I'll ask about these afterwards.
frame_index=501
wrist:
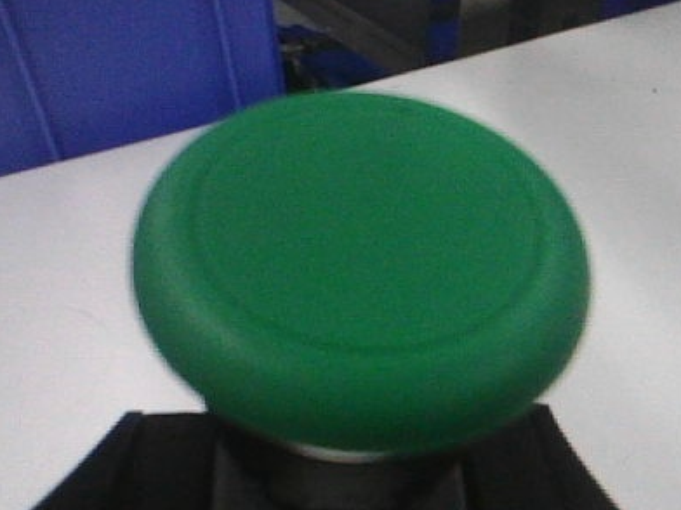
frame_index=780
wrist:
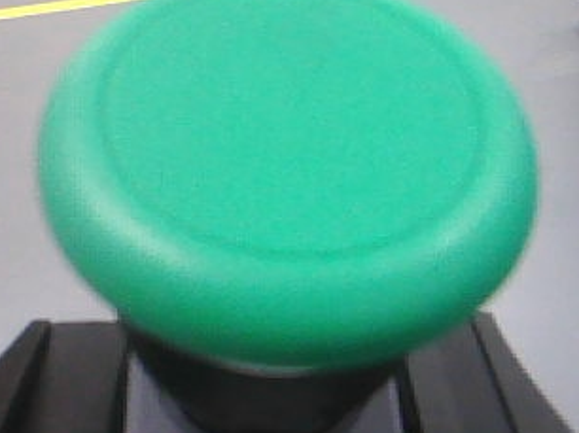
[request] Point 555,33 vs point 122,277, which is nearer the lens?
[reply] point 122,277
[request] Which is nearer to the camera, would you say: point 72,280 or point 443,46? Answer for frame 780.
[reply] point 443,46
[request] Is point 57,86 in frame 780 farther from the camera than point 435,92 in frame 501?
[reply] no
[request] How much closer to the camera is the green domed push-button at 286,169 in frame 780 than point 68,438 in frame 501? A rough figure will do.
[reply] 24 cm
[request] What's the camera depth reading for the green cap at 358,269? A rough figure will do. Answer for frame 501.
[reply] 8 cm
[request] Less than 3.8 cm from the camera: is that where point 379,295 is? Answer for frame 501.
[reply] no
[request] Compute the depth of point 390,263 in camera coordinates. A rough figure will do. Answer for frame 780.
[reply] 7 cm
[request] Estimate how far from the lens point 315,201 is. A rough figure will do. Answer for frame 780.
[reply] 8 cm
